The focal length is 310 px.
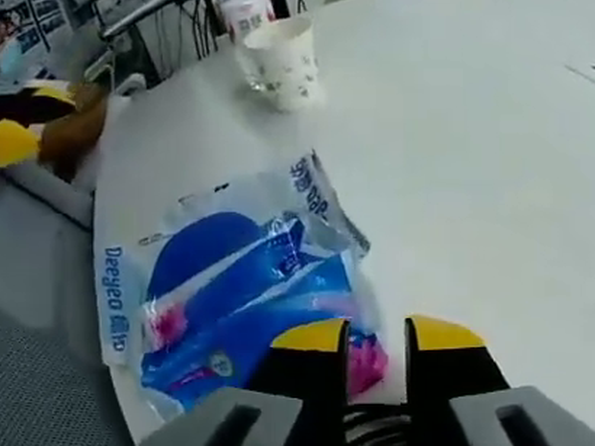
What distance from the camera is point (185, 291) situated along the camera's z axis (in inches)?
7.38

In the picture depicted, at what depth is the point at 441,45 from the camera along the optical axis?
1.008 feet

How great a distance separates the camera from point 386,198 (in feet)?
0.682

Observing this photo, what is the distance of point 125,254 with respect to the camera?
0.234 meters

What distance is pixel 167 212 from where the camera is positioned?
0.875 ft

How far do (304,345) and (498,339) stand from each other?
0.114 m

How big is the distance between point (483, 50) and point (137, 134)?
478mm

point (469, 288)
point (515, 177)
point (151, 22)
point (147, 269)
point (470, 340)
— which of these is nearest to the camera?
point (470, 340)

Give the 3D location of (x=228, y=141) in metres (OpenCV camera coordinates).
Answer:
(-0.072, -0.079, 0.299)

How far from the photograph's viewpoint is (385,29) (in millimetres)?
366

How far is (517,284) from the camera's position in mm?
145

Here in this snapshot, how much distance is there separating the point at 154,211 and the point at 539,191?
328 mm

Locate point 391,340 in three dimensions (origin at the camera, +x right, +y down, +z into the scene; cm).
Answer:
(4.8, 6.6, 15.6)

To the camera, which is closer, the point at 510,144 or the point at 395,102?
the point at 510,144

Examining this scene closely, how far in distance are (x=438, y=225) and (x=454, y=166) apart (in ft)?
0.182

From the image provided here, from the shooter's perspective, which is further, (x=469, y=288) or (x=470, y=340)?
(x=469, y=288)

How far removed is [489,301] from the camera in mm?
147

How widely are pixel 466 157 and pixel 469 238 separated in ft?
0.241

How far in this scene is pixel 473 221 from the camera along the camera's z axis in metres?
0.176

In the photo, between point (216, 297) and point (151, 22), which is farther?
point (151, 22)

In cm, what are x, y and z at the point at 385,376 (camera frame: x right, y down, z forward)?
(4.2, 8.4, 14.6)

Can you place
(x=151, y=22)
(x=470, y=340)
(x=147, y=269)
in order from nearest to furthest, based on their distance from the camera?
(x=470, y=340), (x=147, y=269), (x=151, y=22)

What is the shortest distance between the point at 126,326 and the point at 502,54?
47.4 cm
